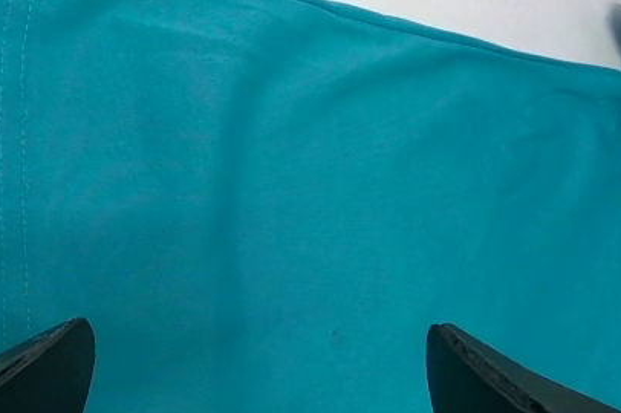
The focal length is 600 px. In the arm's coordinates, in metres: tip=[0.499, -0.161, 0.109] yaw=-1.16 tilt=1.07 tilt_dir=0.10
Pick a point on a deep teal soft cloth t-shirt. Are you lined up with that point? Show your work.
Deep teal soft cloth t-shirt: pixel (242, 172)
Going straight down, the gripper lands at: (155, 328)
Gap right in the image ≈ 0.033 m
Gap up in the image ≈ 0.063 m
Image right, in the arm's axes = (cos(yaw), sin(yaw)) = (cos(-1.16), sin(-1.16)) = (0.399, -0.917)
Image up, in the arm's axes = (-sin(yaw), cos(yaw)) = (0.917, 0.399)
Move = gap right × image right + gap up × image up = 0.033 × (0.399, -0.917) + 0.063 × (0.917, 0.399) = (0.071, -0.005) m
Target = tip + move = (0.499, -0.161) + (0.071, -0.005) = (0.570, -0.166) m
Length of the move = √(0.071² + (-0.005)²) = 0.071 m
Lined up (within 0.02 m)? 0.071 ≥ 0.02, so no
